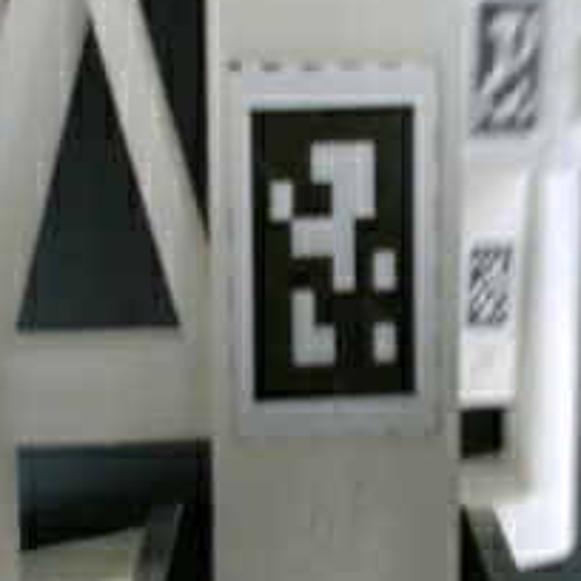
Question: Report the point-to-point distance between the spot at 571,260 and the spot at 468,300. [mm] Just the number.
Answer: 45

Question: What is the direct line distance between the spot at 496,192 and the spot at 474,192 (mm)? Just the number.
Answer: 10

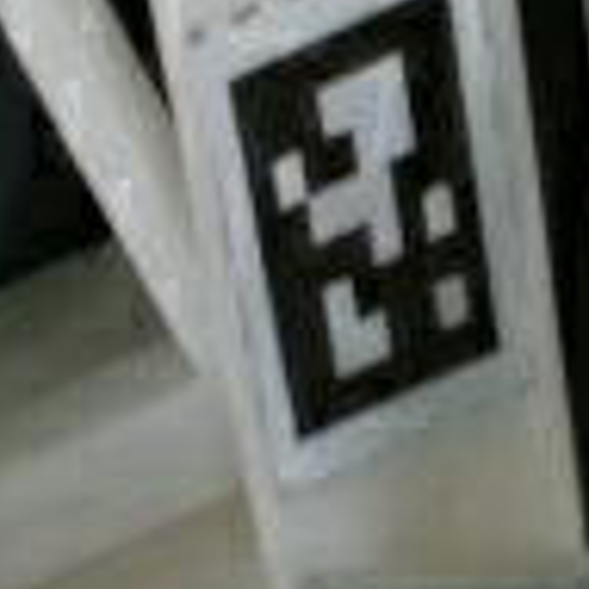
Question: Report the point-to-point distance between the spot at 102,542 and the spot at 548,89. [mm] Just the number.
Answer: 106

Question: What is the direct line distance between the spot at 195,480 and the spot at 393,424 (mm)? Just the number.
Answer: 23

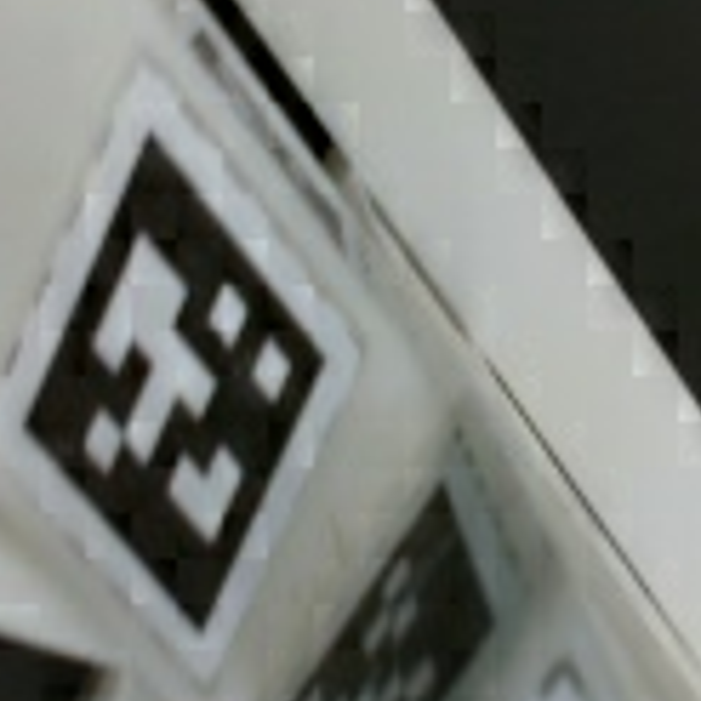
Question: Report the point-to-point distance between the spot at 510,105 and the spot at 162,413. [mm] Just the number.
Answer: 113

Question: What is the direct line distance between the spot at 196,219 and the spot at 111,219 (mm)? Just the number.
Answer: 8

